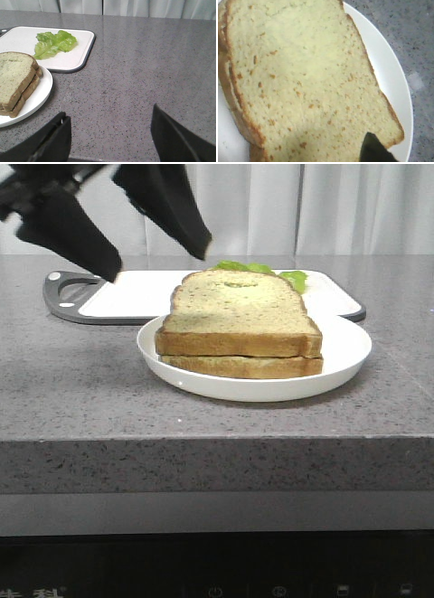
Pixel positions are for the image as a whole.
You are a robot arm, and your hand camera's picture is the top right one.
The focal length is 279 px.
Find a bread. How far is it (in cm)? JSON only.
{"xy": [296, 85], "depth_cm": 18.0}
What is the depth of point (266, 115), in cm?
16.9
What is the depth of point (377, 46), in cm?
25.0
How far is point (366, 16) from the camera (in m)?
0.28
